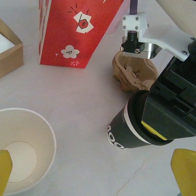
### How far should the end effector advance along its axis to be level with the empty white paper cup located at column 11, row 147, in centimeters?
That'd be 12.8 cm.

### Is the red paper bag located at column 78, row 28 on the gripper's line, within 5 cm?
No

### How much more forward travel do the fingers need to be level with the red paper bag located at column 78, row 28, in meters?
0.236 m.

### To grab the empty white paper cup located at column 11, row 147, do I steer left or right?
Easy: left.

